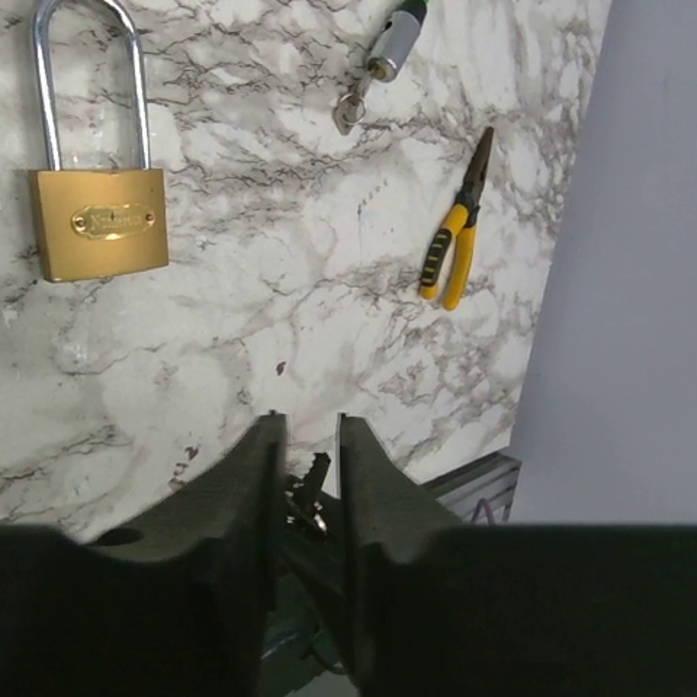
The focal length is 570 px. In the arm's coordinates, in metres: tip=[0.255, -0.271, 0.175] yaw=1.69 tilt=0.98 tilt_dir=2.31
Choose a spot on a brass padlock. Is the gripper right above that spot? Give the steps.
Brass padlock: pixel (99, 218)
Going straight down, the gripper lands at: (34, 314)
Offset right in the image ~ 0.027 m
Offset up in the image ~ 0.040 m
Image right, in the arm's axes = (cos(yaw), sin(yaw)) = (cos(1.69), sin(1.69)) = (-0.119, 0.993)
Image up, in the arm's axes = (-sin(yaw), cos(yaw)) = (-0.993, -0.119)
Move = offset right * image right + offset up * image up = 0.027 * (-0.119, 0.993) + 0.040 * (-0.993, -0.119) = (-0.043, 0.022) m
New position = tip + move = (0.255, -0.271) + (-0.043, 0.022) = (0.212, -0.249) m
Length of the move = sqrt((-0.043)**2 + 0.022**2) = 0.048 m
Lined up (within 0.02 m)? 0.048 >= 0.02, so no
